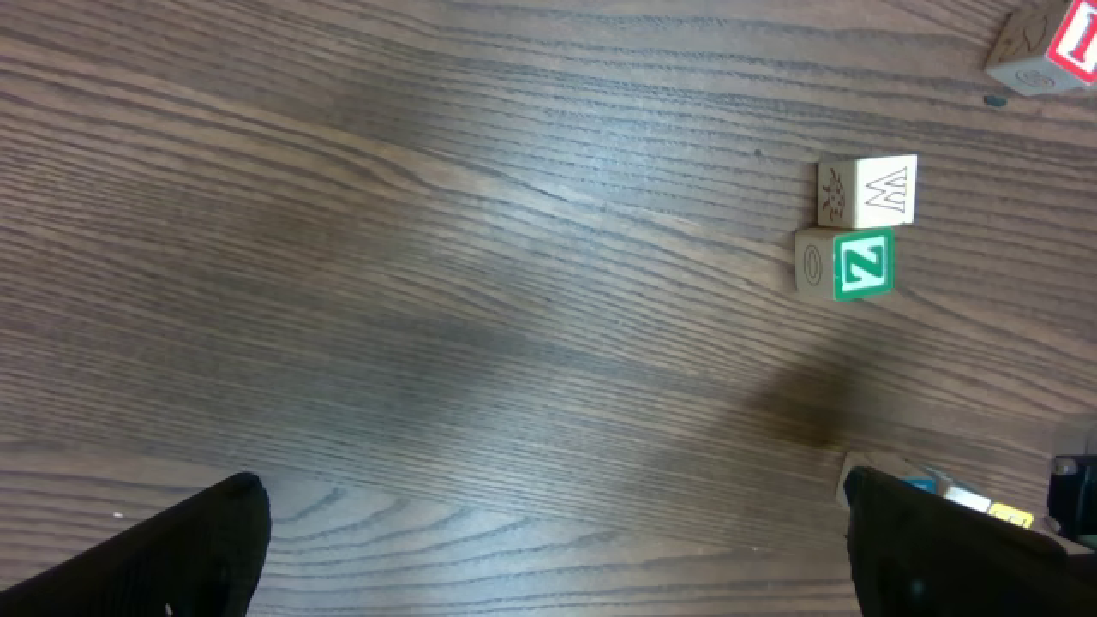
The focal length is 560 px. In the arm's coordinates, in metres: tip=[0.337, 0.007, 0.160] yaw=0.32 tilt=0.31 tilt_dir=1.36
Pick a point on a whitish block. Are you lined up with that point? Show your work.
Whitish block: at (866, 185)
Going straight down, the gripper lands at: (490, 313)
Error right in the image ≈ 0.162 m
Error up in the image ≈ 0.060 m
Image right, in the arm's axes = (cos(yaw), sin(yaw)) = (cos(0.32), sin(0.32)) = (0.949, 0.315)
Image up, in the arm's axes = (-sin(yaw), cos(yaw)) = (-0.315, 0.949)
Move = error right · image right + error up · image up = 0.162 · (0.949, 0.315) + 0.060 · (-0.315, 0.949) = (0.135, 0.108) m
Goal = tip + move = (0.337, 0.007) + (0.135, 0.108) = (0.472, 0.115) m
Distance to move = √(0.135² + 0.108²) = 0.173 m
Lined up (within 0.02 m)? 0.173 ≥ 0.02, so no
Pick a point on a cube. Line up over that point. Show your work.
Cube: at (844, 257)
Going straight down, the gripper lands at: (490, 313)
Error right in the image ≈ 0.156 m
Error up in the image ≈ 0.028 m
Image right, in the arm's axes = (cos(yaw), sin(yaw)) = (cos(0.32), sin(0.32)) = (0.949, 0.315)
Image up, in the arm's axes = (-sin(yaw), cos(yaw)) = (-0.315, 0.949)
Move = error right · image right + error up · image up = 0.156 · (0.949, 0.315) + 0.028 · (-0.315, 0.949) = (0.139, 0.076) m
Goal = tip + move = (0.337, 0.007) + (0.139, 0.076) = (0.476, 0.083) m
Distance to move = √(0.139² + 0.076²) = 0.158 m
Lined up before the move (within 0.02 m)? 0.158 ≥ 0.02, so no
